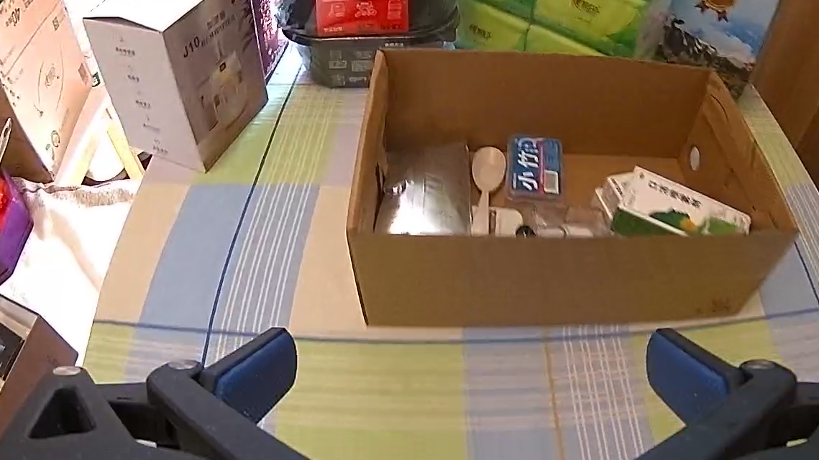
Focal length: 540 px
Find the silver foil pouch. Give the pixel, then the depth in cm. (421, 195), 45.7cm
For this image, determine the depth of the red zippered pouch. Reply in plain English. I'd need a view that shows the red zippered pouch, and this one doesn't.
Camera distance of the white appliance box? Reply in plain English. It's about 43.5cm away.
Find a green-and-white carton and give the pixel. (680, 213)
